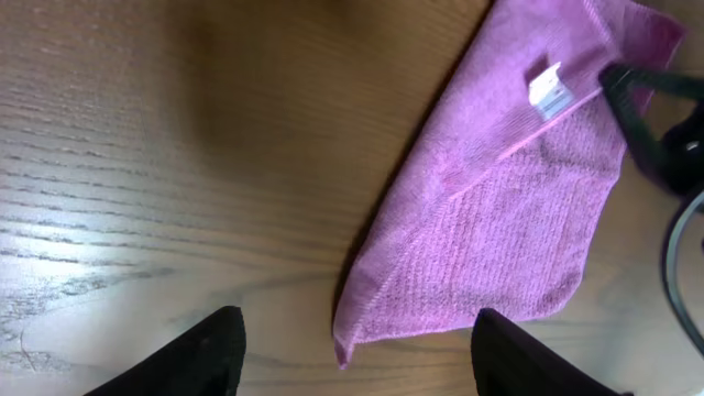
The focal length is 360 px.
**If the camera were rotated 180 degrees about its viewing axis, would the small white tag located at (551, 98) appear to the right of the gripper? Format: JSON**
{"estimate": "no"}

**If the small white tag located at (551, 98) slid a bit leftward in the camera's view, would the room between it and the gripper become smaller or larger? Format: JSON**
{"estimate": "smaller"}

